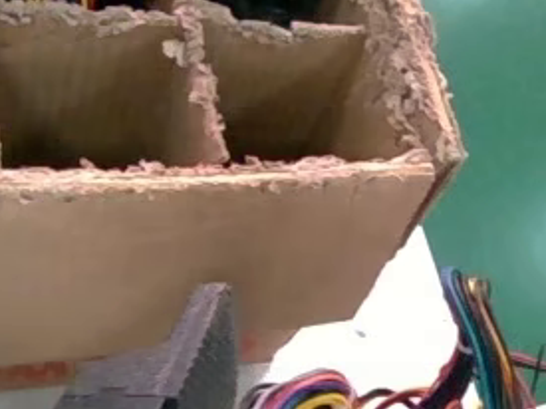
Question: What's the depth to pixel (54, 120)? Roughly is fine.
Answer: ~0.46m

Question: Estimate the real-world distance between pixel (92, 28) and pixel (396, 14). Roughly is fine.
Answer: ~0.14m

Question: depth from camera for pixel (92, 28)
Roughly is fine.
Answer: ~0.40m

